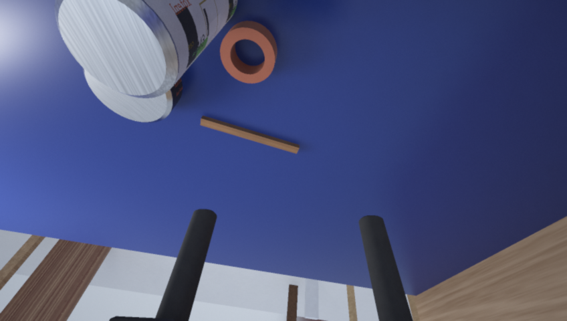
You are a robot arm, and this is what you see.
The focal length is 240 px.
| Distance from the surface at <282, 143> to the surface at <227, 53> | 5 in |
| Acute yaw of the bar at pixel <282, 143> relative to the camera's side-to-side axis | 18° |
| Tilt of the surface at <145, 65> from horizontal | 0° |
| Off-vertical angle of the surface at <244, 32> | 90° |
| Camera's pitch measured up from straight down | 45° |
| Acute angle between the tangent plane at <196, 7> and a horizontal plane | 90° |
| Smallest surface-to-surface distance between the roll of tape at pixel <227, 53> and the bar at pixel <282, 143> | 3 in |
